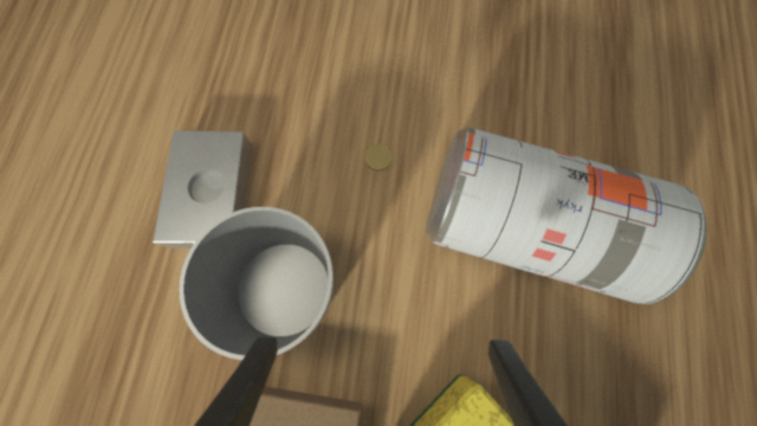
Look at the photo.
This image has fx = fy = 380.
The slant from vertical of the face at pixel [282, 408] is 90°.
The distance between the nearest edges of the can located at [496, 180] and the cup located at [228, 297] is 54 mm.
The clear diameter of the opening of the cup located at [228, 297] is 65 mm.
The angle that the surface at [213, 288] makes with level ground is 83°.
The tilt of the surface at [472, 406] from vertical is 90°.
